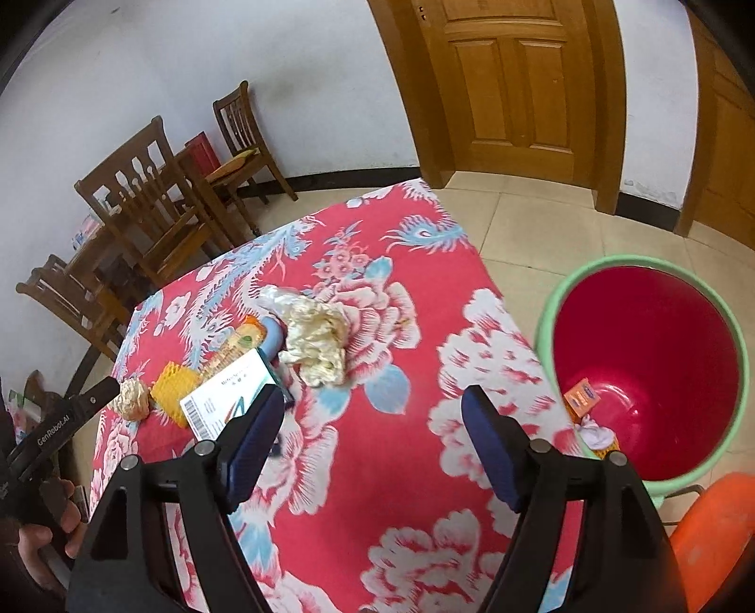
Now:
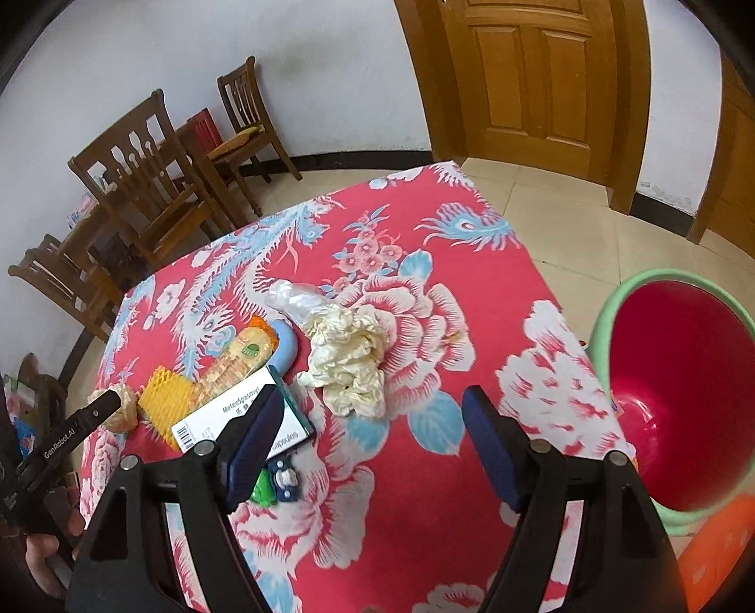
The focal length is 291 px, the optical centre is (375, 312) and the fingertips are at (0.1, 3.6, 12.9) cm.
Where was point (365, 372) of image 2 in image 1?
[327, 347]
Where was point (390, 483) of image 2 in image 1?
[350, 439]
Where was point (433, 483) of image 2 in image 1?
[385, 439]
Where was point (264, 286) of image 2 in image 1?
[258, 293]
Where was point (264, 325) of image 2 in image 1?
[256, 322]
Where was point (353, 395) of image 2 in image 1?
[320, 368]
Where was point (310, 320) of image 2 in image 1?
[287, 310]
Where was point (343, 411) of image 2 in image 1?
[314, 382]
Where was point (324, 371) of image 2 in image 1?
[296, 346]
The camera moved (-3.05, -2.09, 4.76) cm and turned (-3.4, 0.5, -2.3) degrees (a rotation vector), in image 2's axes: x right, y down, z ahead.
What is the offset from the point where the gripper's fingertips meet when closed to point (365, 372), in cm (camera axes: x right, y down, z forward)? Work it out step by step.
In image 1: (327, 347)
Lens distortion: small
Corrected for the turn = (327, 347) rotated by (3.4, -0.5, 2.3) degrees = (324, 328)
Shift in y = 328 - 372 = -44 px
Pixels from centre = 328 - 312 = 16 px
Depth = (focal length * move down - pixels from centre * move ahead) / shift = (291 * (-2.09) - 16 * 4.76) / (-44) = (-608.19 - 76.16) / (-44) = -684.35 / (-44) = 15.6 cm
Right of the camera = (x - centre x) * depth / focal length = (365 - 375) * 15.6 / 291 = -0.5 cm
Down from the camera = (y - centre y) * depth / focal length = (372 - 312) * 15.6 / 291 = 3.2 cm
Offset = (right, down, depth) - fingertips = (-0.5, 3.2, 15.6) - (0.1, 3.6, 12.9) = (-0.6, -0.4, 2.7) cm
Between the fingers? no
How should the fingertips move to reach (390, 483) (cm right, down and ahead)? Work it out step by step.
In image 1: (350, 439)
Lens distortion: too large to triangulate
Estimated depth ≈ 14.2 cm
Right of the camera ≈ 0.9 cm
Down from the camera ≈ 9.5 cm
Offset = (right, down, depth) - fingertips = (0.9, 9.5, 14.2) - (0.1, 3.6, 12.9) = (0.8, 5.9, 1.3) cm
Between the fingers? no
